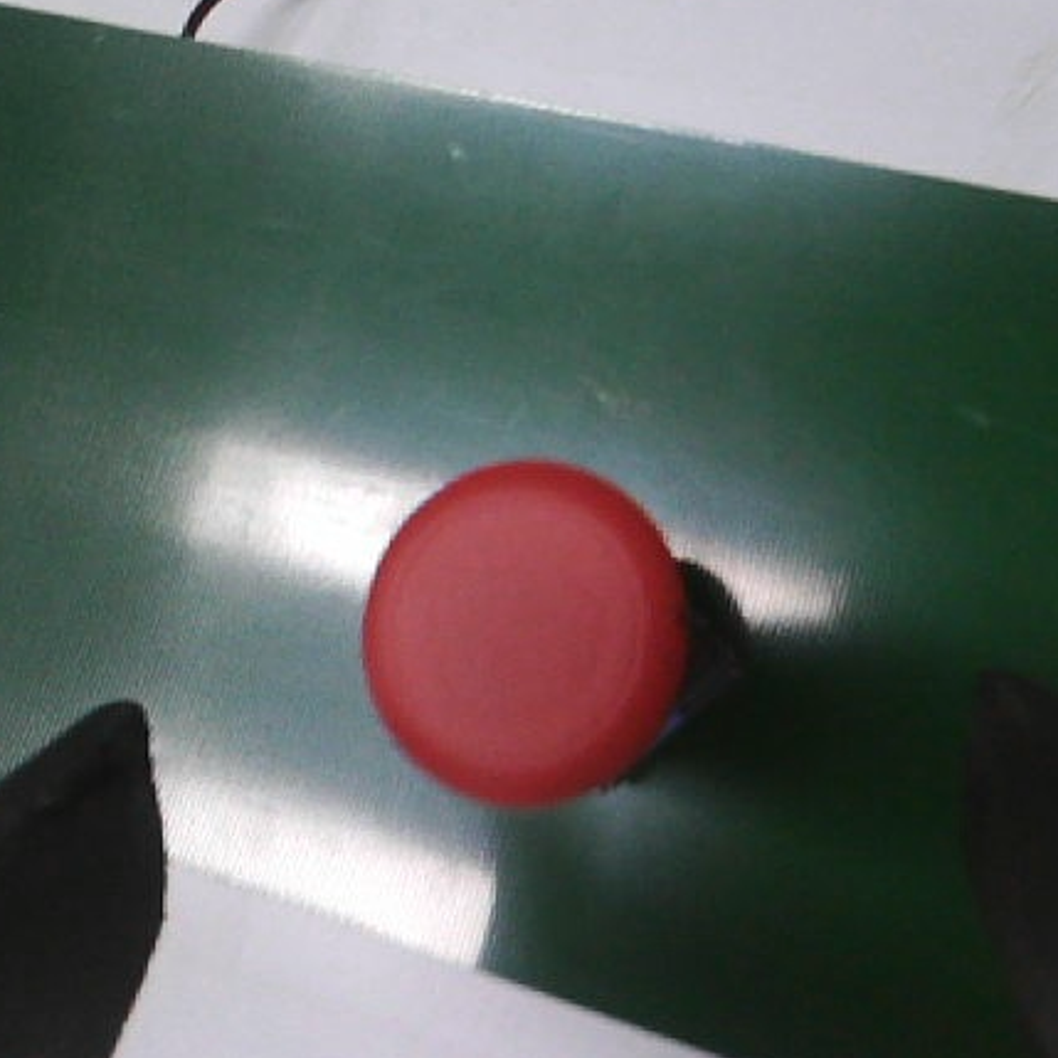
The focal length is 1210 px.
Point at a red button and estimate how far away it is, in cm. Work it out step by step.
Pixel: (526, 622)
Edges: (525, 462), (525, 805)
Size in the image = 805 - 462 = 343 px
Physical size ≈ 3.1 cm
Depth = focal length · physical size / size in the image = 1210 · 3.1 / 343 = 10.9 cm
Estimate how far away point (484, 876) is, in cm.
20.3
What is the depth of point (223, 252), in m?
0.232
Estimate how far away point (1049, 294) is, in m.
0.201
